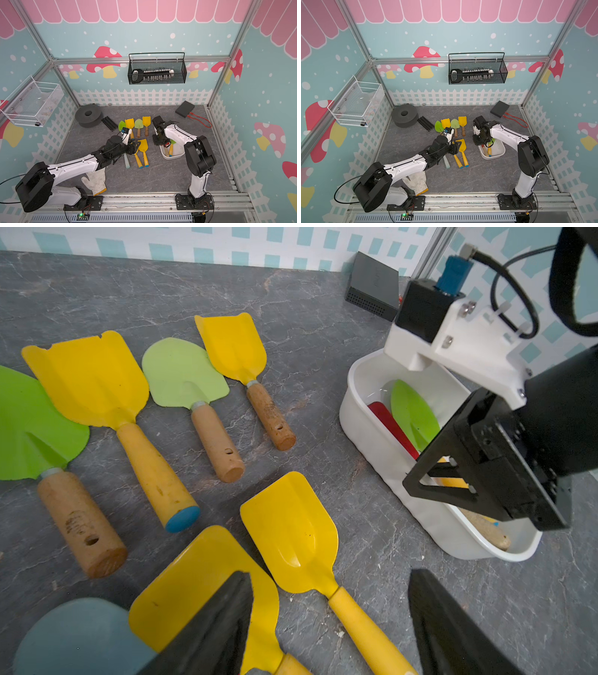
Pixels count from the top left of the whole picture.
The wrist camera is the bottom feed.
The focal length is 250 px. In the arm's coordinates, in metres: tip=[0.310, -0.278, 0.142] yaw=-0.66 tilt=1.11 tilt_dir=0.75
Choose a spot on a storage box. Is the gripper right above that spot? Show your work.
Storage box: pixel (372, 459)
Spot straight below the gripper: (277, 609)
Error right in the picture ≈ 0.092 m
Error up in the picture ≈ 0.138 m
Picture right, in the arm's axes = (cos(yaw), sin(yaw)) = (cos(-0.66), sin(-0.66)) = (0.790, -0.613)
Picture up, in the arm's axes = (-sin(yaw), cos(yaw)) = (0.613, 0.790)
Move = error right * picture right + error up * picture up = 0.092 * (0.790, -0.613) + 0.138 * (0.613, 0.790) = (0.157, 0.053) m
Target = tip + move = (0.310, -0.278) + (0.157, 0.053) = (0.467, -0.225) m
Length of the move = sqrt(0.157^2 + 0.053^2) = 0.166 m
Lined up (within 0.02 m)? 0.166 >= 0.02, so no
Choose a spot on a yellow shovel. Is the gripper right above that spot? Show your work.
Yellow shovel: pixel (290, 530)
Spot straight below the gripper: (277, 609)
Error right in the picture ≈ 0.005 m
Error up in the picture ≈ 0.056 m
Picture right, in the arm's axes = (cos(yaw), sin(yaw)) = (cos(-0.66), sin(-0.66)) = (0.790, -0.613)
Picture up, in the arm's axes = (-sin(yaw), cos(yaw)) = (0.613, 0.790)
Move = error right * picture right + error up * picture up = 0.005 * (0.790, -0.613) + 0.056 * (0.613, 0.790) = (0.038, 0.041) m
Target = tip + move = (0.310, -0.278) + (0.038, 0.041) = (0.348, -0.237) m
Length of the move = sqrt(0.038^2 + 0.041^2) = 0.056 m
Lined up (within 0.02 m)? 0.056 >= 0.02, so no
